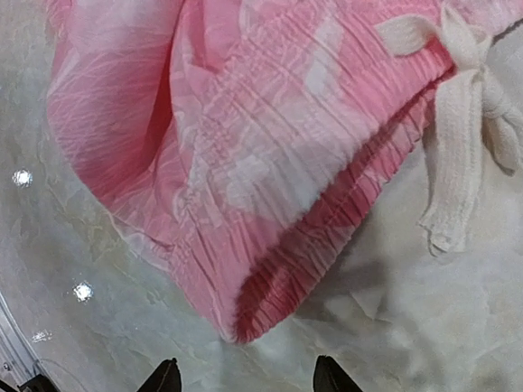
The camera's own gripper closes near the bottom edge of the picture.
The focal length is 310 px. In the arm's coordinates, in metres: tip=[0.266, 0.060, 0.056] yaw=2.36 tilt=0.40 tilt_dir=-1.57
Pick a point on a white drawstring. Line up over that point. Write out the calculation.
White drawstring: pixel (471, 95)
Where the gripper would land: (274, 315)
Offset right in the picture ≈ 0.073 m
Offset up in the picture ≈ 0.092 m
Picture right, in the arm's axes = (cos(yaw), sin(yaw)) = (cos(2.36), sin(2.36)) = (-0.710, 0.704)
Picture up, in the arm's axes = (-sin(yaw), cos(yaw)) = (-0.704, -0.710)
Move = offset right · picture right + offset up · picture up = 0.073 · (-0.710, 0.704) + 0.092 · (-0.704, -0.710) = (-0.117, -0.014) m
New position = tip + move = (0.266, 0.060) + (-0.117, -0.014) = (0.149, 0.046) m
Distance to move = √((-0.117)² + (-0.014)²) = 0.118 m
Lined up before moving (within 0.02 m)? 0.118 ≥ 0.02, so no
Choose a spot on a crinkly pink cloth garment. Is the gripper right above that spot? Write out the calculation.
Crinkly pink cloth garment: pixel (238, 130)
Where the gripper would land: (274, 315)
Offset right in the picture ≈ 0.002 m
Offset up in the picture ≈ 0.076 m
Picture right, in the arm's axes = (cos(yaw), sin(yaw)) = (cos(2.36), sin(2.36)) = (-0.710, 0.704)
Picture up, in the arm's axes = (-sin(yaw), cos(yaw)) = (-0.704, -0.710)
Move = offset right · picture right + offset up · picture up = 0.002 · (-0.710, 0.704) + 0.076 · (-0.704, -0.710) = (-0.055, -0.053) m
New position = tip + move = (0.266, 0.060) + (-0.055, -0.053) = (0.211, 0.007) m
Distance to move = √((-0.055)² + (-0.053)²) = 0.076 m
Lined up (within 0.02 m)? 0.076 ≥ 0.02, so no
